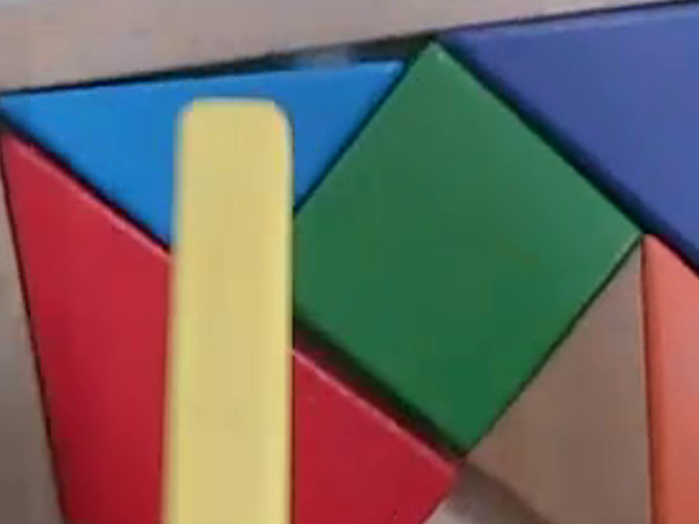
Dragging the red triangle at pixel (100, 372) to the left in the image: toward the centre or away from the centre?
away from the centre
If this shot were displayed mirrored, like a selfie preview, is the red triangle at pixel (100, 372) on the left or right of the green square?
right
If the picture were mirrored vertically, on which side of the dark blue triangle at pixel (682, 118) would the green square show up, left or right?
left
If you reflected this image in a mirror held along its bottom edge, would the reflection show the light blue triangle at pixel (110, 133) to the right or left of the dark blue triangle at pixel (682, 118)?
left
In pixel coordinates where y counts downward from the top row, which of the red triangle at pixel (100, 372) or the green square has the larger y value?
the red triangle
